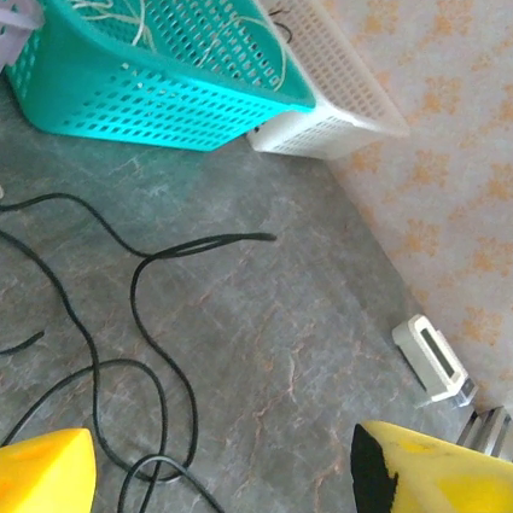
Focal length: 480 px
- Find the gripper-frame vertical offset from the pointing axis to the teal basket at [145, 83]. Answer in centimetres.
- Up by 4.9 centimetres
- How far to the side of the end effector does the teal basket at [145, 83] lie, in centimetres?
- Left by 5.1 centimetres
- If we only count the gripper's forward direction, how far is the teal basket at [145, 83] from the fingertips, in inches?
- 9.8 inches
